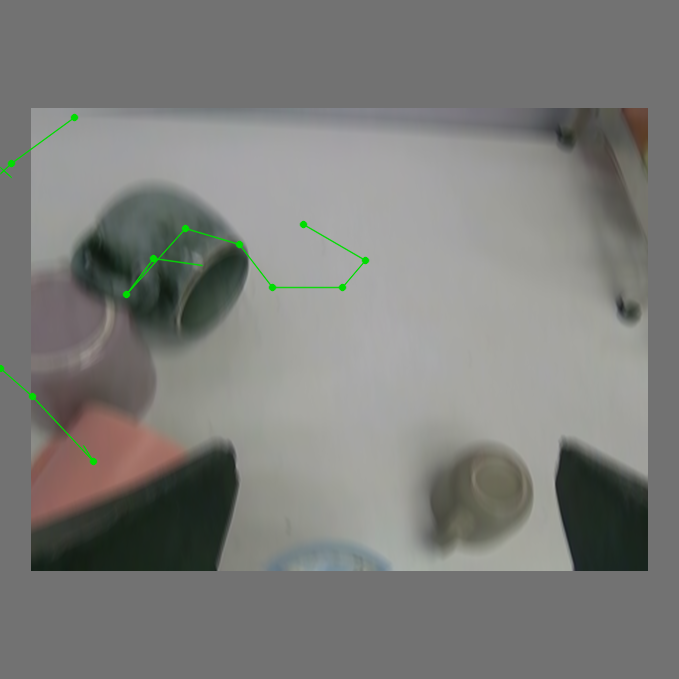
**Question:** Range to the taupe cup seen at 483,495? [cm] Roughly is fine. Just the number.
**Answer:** 35

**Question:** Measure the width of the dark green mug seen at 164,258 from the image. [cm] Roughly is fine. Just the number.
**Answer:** 11

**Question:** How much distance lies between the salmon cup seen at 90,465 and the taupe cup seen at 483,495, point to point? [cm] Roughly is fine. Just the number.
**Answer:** 23

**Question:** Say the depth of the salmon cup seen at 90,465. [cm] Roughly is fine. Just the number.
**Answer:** 28

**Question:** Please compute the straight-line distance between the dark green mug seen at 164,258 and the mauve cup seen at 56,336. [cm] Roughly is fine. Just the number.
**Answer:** 8

